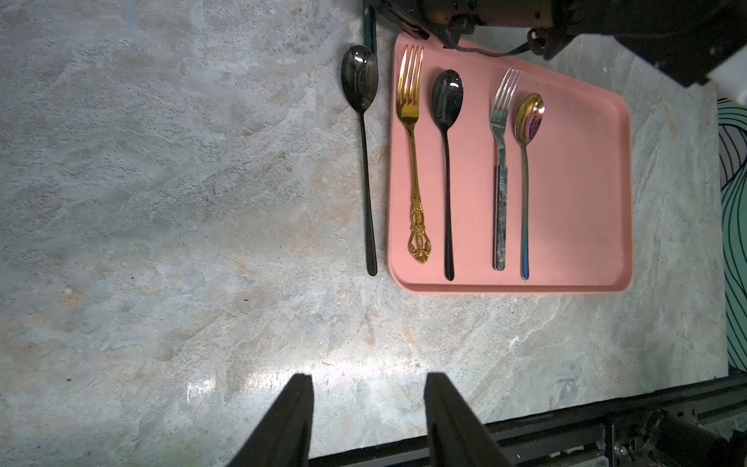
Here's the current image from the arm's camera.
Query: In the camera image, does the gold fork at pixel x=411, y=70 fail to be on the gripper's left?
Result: yes
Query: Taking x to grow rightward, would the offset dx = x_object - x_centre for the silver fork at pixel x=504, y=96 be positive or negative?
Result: positive
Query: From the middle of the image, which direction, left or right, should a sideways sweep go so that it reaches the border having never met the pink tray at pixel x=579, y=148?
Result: left
